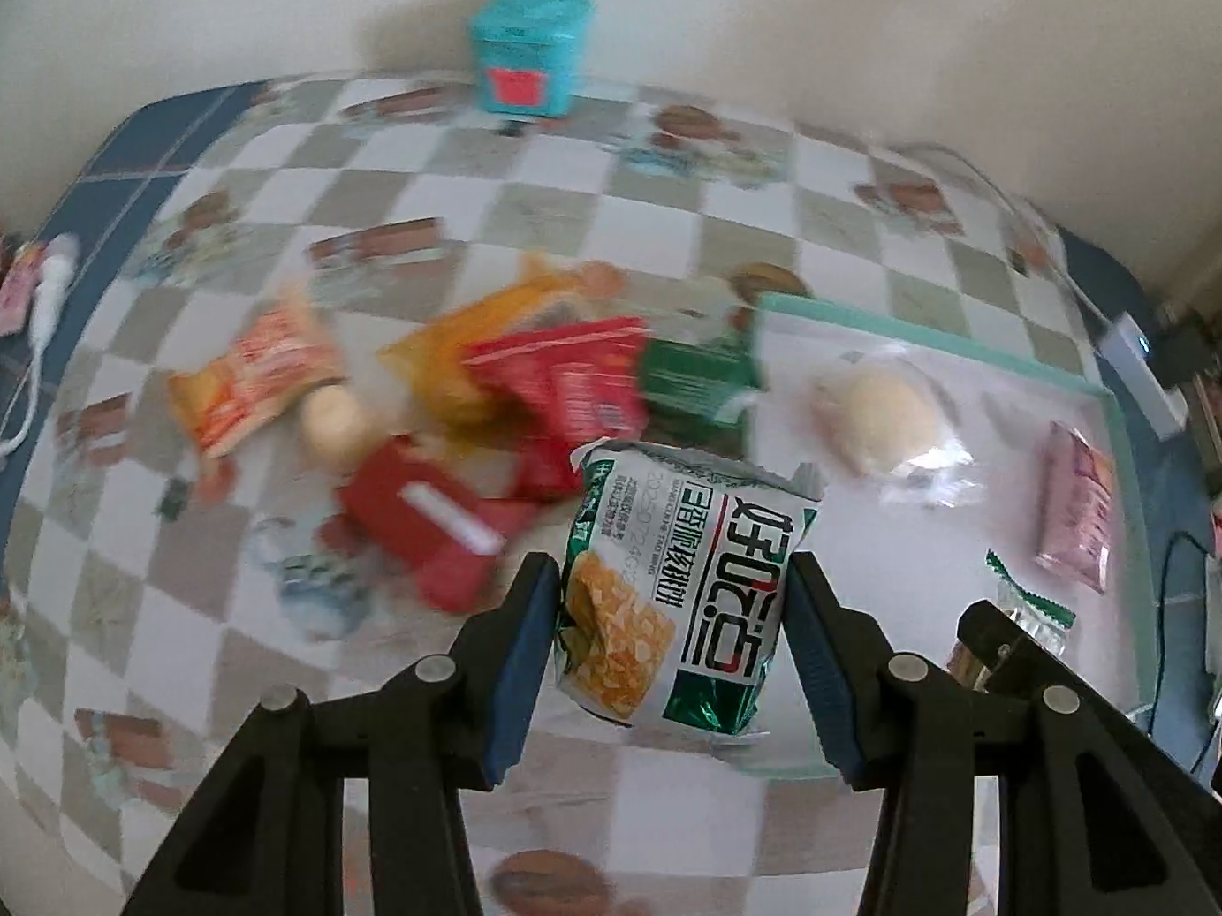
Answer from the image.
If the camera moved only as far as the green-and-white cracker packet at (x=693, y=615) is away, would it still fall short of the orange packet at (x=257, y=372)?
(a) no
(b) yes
(b) yes
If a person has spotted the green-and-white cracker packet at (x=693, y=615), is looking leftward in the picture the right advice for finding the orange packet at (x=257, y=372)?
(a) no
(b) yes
(b) yes
